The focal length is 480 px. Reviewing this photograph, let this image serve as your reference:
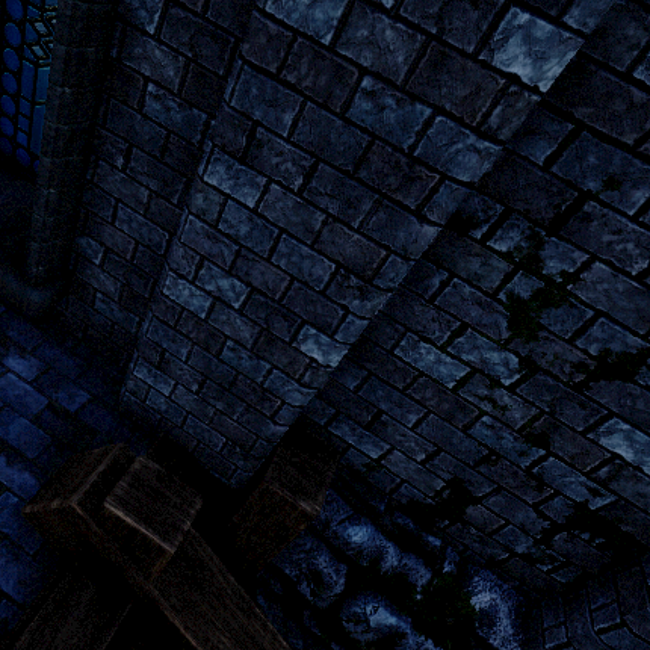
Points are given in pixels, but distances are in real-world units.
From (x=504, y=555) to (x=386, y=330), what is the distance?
168cm

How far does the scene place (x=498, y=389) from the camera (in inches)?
103

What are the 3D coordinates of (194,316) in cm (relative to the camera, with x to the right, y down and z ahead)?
(-72, -5, 256)

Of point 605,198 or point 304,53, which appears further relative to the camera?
point 605,198

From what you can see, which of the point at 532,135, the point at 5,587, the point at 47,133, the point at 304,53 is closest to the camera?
the point at 304,53

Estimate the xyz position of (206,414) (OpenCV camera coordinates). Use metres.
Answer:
(-0.74, 0.54, 2.99)

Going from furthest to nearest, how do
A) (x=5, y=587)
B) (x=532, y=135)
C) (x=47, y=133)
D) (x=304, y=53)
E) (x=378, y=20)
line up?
(x=5, y=587) > (x=47, y=133) > (x=532, y=135) > (x=304, y=53) > (x=378, y=20)

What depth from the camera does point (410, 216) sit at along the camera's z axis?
1.92 m

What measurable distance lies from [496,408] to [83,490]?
2052mm

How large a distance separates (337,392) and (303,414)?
1.11 feet

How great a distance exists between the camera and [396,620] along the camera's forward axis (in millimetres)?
3252

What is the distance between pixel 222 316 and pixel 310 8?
4.88ft

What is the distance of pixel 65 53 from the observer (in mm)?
1923

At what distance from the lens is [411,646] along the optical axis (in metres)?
3.28

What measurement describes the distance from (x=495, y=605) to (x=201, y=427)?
209 centimetres

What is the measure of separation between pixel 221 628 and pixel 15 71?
140 inches

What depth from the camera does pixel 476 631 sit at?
3.35m

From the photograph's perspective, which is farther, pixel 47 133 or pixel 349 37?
pixel 47 133

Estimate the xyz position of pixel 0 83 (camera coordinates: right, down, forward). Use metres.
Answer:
(-2.24, -1.66, 2.91)

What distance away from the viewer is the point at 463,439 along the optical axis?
2.87 m

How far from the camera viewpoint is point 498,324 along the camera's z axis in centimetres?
241

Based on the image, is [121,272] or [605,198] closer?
[605,198]

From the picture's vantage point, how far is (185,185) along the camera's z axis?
244cm
